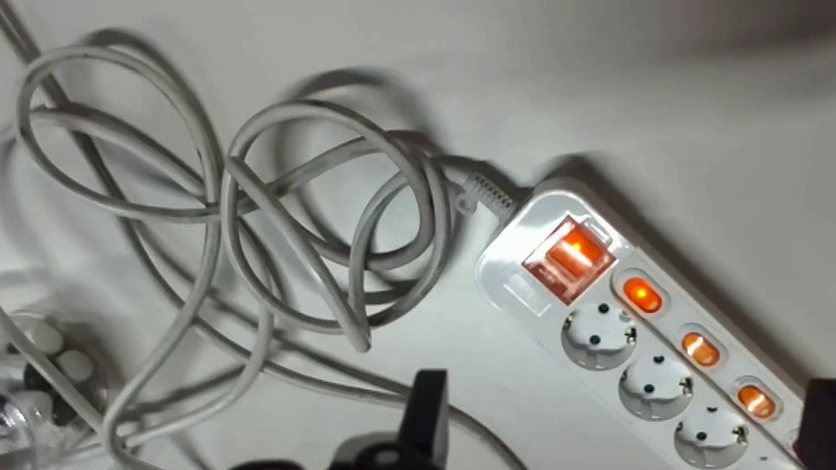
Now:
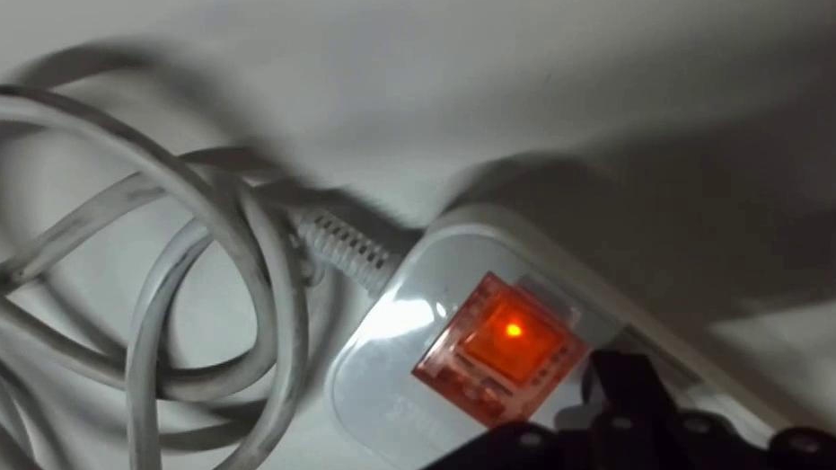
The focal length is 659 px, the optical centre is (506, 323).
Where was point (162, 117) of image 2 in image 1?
[373, 110]
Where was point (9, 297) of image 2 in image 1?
[280, 200]
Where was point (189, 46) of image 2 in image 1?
[394, 75]
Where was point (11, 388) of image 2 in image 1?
[264, 251]
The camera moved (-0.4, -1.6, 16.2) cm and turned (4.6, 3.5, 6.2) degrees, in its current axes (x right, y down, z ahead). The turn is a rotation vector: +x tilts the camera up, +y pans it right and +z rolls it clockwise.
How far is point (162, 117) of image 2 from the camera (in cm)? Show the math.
Match in image 1: (373, 110)
Lens distortion: small
Corrected for the turn = (373, 110) rotated by (-4.6, -3.5, -6.2) degrees = (315, 182)
Disparity in x = 315 - 162 = 153 px
Pixels from centre = 315 - 506 = -191 px
Depth = (focal length × move right - pixels from centre × move ahead) / disparity = (659 × (-0.4) - (-191) × 16.2) / 153 = (-263.6 - (-3094.2)) / 153 = 2830.6 / 153 = 18.5 cm
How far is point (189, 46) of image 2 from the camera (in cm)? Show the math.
Match in image 1: (394, 75)
Lens distortion: small
Corrected for the turn = (394, 75) rotated by (-4.6, -3.5, -6.2) degrees = (332, 146)
Disparity in x = 332 - 189 = 143 px
Pixels from centre = 332 - 506 = -174 px
Depth = (focal length × move right - pixels from centre × move ahead) / disparity = (659 × (-0.4) - (-174) × 16.2) / 143 = (-263.6 - (-2818.8)) / 143 = 2555.2 / 143 = 17.9 cm
